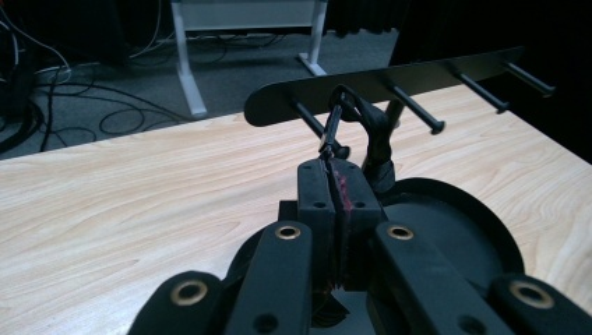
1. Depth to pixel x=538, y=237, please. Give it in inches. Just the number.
13.8
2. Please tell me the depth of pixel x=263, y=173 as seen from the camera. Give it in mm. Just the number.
364
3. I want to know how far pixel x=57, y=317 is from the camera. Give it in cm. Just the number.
23.5
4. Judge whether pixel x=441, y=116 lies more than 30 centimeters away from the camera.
yes
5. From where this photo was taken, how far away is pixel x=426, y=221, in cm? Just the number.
34.4
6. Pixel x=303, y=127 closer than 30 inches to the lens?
yes
